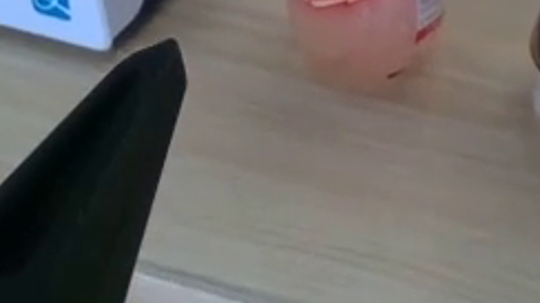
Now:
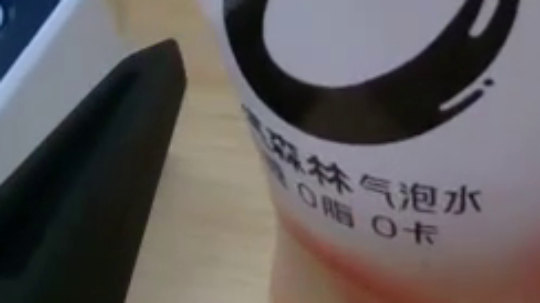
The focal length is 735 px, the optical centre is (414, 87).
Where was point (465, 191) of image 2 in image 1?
out of view
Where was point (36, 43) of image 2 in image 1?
out of view
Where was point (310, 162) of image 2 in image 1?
out of view
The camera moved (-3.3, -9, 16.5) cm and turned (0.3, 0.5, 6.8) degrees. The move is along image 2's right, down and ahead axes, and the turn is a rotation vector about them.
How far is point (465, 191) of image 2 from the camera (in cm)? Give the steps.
Same point in image 1: out of view, so can't triangulate
Estimated depth ~ 8.2 cm
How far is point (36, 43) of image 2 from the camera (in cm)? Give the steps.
Same point in image 1: out of view, so can't triangulate
Estimated depth ~ 17.9 cm
